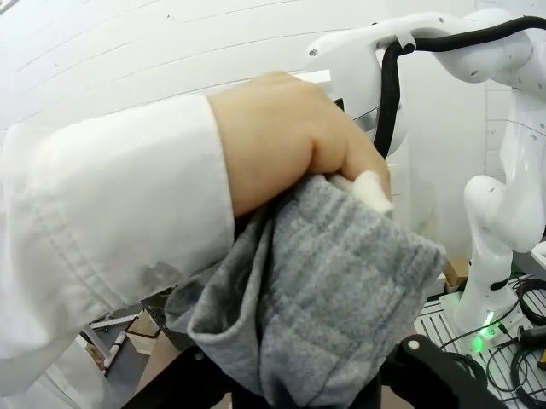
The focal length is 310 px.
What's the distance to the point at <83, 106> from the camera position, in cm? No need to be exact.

158

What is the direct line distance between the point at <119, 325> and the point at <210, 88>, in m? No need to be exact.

1.62

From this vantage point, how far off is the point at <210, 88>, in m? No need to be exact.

1.57

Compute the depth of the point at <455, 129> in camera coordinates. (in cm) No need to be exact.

152

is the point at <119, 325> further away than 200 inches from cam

no

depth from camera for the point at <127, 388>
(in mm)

1397

